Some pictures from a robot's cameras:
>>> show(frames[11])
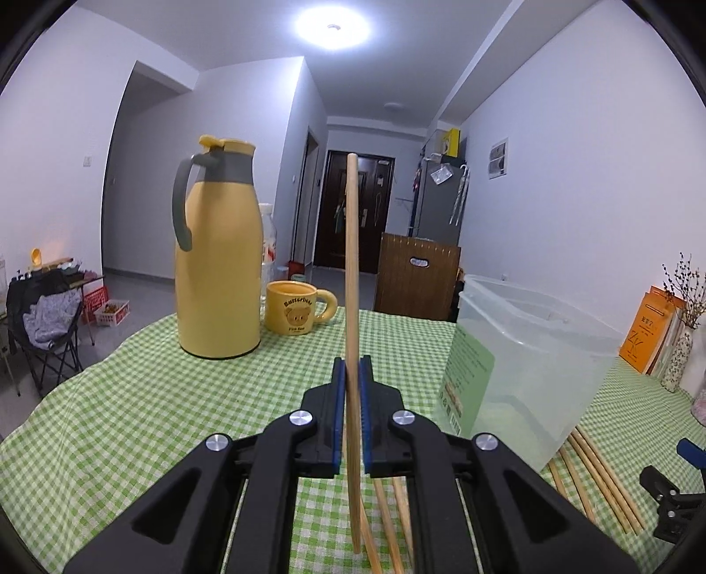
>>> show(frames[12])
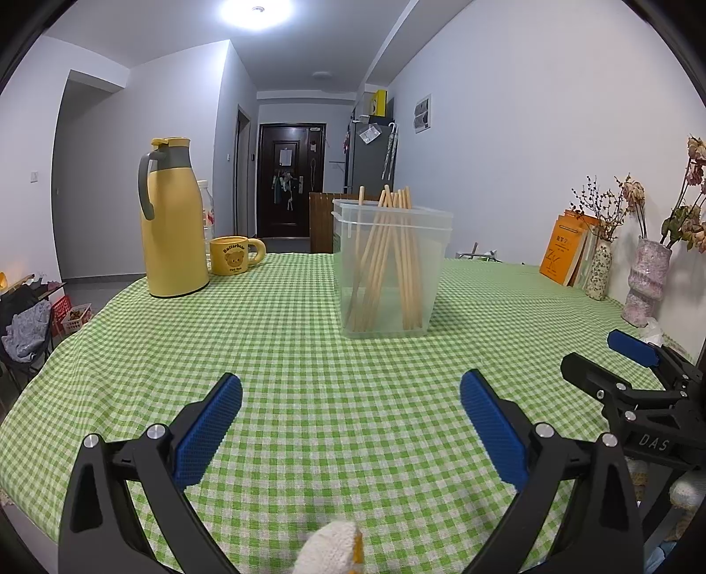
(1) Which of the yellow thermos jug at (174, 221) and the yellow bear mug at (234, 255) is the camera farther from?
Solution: The yellow bear mug.
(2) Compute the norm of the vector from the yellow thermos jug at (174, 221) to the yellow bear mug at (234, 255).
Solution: Approximately 0.18 meters.
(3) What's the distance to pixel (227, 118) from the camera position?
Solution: Approximately 2.36 meters.
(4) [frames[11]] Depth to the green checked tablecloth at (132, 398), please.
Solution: Approximately 0.23 meters.
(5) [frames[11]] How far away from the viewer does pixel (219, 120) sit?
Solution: Approximately 2.24 meters.
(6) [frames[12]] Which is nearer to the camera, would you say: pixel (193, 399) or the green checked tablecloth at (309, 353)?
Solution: Pixel (193, 399).
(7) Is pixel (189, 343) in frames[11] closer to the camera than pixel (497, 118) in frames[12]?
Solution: Yep.
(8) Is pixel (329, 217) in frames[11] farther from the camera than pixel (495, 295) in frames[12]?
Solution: Yep.
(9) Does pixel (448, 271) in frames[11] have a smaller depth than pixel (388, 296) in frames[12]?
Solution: Nope.
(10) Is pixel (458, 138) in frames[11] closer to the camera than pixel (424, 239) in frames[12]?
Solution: Nope.
